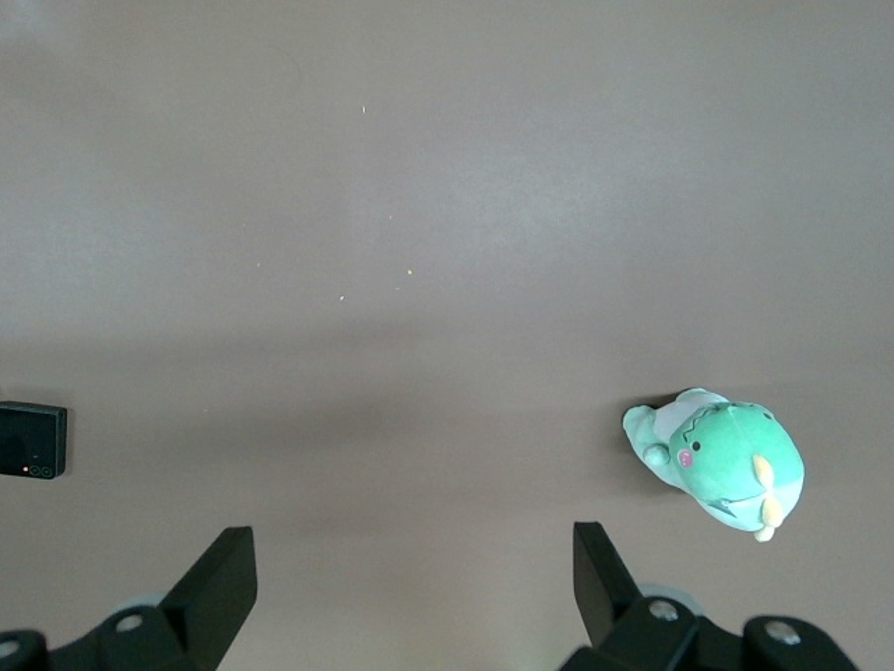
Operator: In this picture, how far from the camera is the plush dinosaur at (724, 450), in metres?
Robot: Approximately 0.448 metres
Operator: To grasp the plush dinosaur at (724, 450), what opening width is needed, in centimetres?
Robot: Approximately 9.5 centimetres
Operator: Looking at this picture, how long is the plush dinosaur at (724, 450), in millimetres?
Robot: Approximately 150 millimetres
